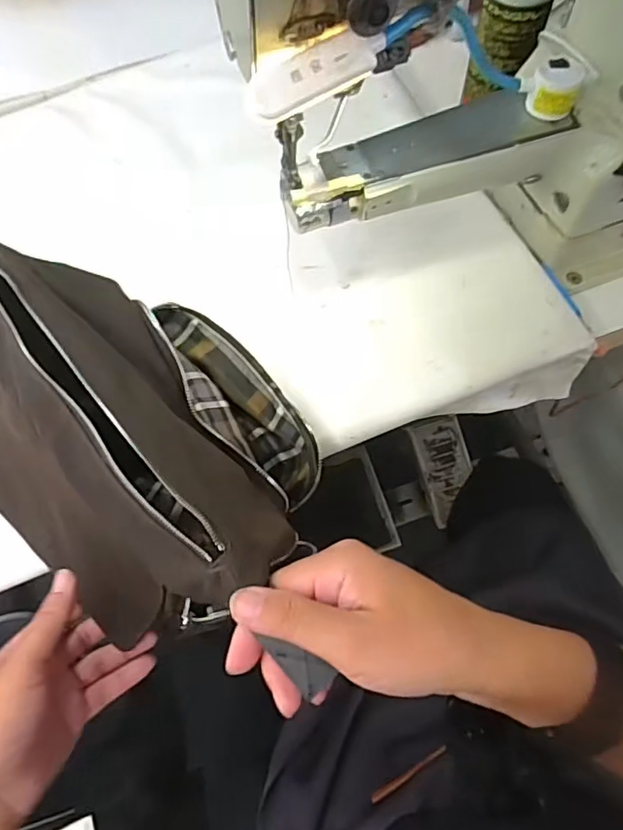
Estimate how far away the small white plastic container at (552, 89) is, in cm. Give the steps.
Endpoints: (519, 89), (581, 89)
Real size ≈ 4.8 cm
Size in pixels = 581 − 519 = 62 px
Focal length ≈ 570 px
Depth = focal length × real size / size in pixels = 570 × 4.8 / 62 = 44.1 cm
